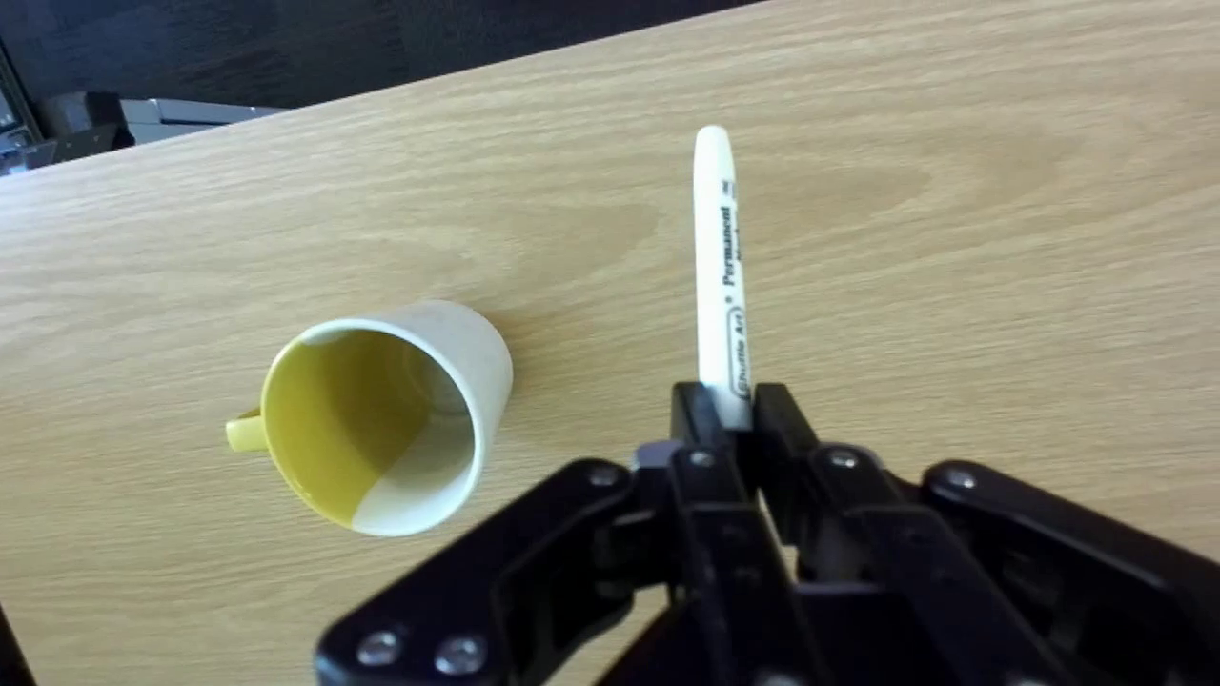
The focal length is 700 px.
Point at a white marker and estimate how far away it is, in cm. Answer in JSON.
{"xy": [718, 239], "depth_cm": 17.9}
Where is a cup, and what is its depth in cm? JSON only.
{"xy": [375, 420], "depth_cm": 36.0}
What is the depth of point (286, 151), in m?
0.368
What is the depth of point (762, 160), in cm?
33.4
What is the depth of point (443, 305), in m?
0.357
